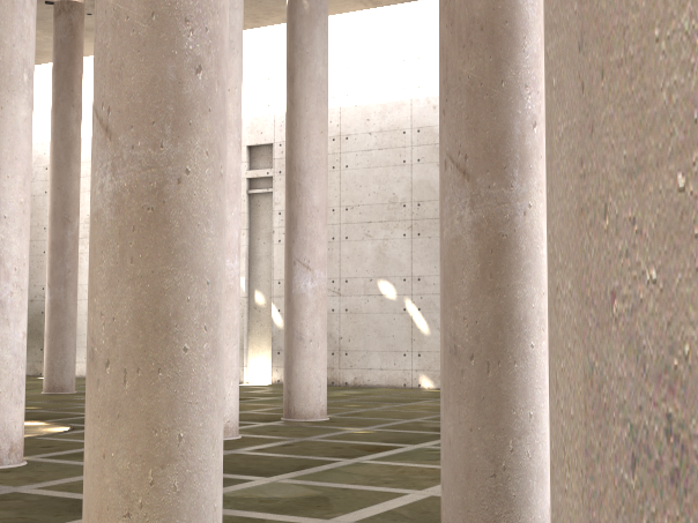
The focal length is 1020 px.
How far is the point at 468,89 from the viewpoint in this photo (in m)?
7.42

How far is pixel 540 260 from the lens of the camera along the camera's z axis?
7.42 metres

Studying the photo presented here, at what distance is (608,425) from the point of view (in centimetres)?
123

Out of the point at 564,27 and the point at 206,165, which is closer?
the point at 564,27

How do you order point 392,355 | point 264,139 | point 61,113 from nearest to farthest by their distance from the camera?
1. point 61,113
2. point 392,355
3. point 264,139

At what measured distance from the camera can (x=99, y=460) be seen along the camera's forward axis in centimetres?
572

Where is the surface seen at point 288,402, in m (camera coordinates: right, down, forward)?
(-1.10, 2.55, 18.61)

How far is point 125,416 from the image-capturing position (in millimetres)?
5664

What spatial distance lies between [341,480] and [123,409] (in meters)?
5.79

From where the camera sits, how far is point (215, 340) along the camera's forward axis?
19.5ft

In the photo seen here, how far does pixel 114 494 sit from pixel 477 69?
389 centimetres

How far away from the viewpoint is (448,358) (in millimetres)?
7444

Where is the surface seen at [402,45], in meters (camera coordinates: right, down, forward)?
(1.55, -6.23, 29.43)

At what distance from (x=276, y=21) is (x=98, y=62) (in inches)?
951

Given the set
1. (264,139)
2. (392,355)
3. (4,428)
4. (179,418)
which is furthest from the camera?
(264,139)

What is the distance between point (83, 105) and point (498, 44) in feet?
98.6

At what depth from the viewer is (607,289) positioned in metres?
1.24

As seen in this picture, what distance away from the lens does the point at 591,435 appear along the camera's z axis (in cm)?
126

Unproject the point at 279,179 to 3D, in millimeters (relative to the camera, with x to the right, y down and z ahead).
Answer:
(-2134, -2505, 31233)

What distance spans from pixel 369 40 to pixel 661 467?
29.6m

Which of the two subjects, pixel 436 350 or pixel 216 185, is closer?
pixel 216 185

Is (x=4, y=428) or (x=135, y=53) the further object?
(x=4, y=428)

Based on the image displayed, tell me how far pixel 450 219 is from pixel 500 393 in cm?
130
